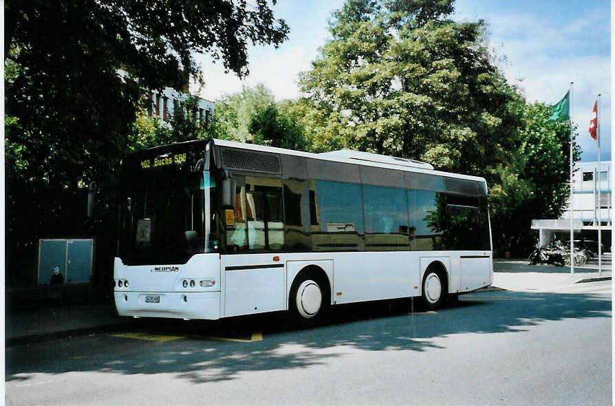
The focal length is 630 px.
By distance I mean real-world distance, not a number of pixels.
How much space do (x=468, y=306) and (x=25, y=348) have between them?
31.5 ft

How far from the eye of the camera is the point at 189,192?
31.6ft

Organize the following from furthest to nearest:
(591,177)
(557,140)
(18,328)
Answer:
(557,140) > (591,177) > (18,328)

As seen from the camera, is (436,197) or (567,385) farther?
(436,197)

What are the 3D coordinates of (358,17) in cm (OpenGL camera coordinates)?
(224, 821, -2783)

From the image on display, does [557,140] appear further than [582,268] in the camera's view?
Yes

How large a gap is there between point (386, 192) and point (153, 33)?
19.4 ft

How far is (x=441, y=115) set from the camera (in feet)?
86.6

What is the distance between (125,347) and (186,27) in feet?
22.2

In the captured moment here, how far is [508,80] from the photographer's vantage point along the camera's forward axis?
2869 centimetres

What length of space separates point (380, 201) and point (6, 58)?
8300 mm

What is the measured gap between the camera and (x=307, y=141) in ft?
97.9

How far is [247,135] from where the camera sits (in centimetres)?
3027

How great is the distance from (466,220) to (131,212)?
824 centimetres

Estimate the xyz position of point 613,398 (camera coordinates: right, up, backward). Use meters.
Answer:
(2.82, -1.80, -5.79)

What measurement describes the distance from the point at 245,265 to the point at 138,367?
9.13 feet

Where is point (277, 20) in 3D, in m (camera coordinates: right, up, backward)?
(-0.70, 4.27, -14.70)

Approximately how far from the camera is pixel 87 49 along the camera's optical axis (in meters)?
12.4

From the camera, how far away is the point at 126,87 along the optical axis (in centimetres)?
1390

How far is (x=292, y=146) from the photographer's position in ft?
96.8

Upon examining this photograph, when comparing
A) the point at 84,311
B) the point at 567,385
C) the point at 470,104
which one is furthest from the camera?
the point at 470,104

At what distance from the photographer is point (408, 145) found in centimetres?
2656

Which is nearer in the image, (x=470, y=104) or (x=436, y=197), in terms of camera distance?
(x=436, y=197)
